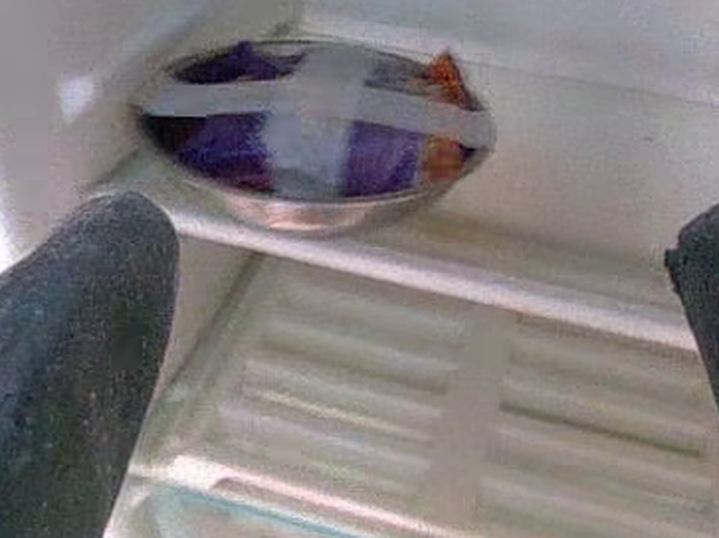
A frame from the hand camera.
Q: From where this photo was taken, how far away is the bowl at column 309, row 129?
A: 31.7cm
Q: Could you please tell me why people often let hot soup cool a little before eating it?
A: They let it cool so that it doesn't burn their mouth.
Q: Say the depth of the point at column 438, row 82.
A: 34.6cm
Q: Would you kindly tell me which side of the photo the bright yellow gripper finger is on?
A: Neither; the gripper fingers are dark, one on each side.
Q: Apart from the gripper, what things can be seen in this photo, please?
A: A metal bowl, purple and orange contents, pale crossed strips, a whitish ribbed surface
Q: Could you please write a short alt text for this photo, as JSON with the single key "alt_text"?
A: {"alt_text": "A shiny metal bowl holding purple and orange items, with pale strips crossing over its top, on a whitish ledge seen between two dark gripper fingers"}
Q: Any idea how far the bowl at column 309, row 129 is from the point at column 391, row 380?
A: 19.8cm
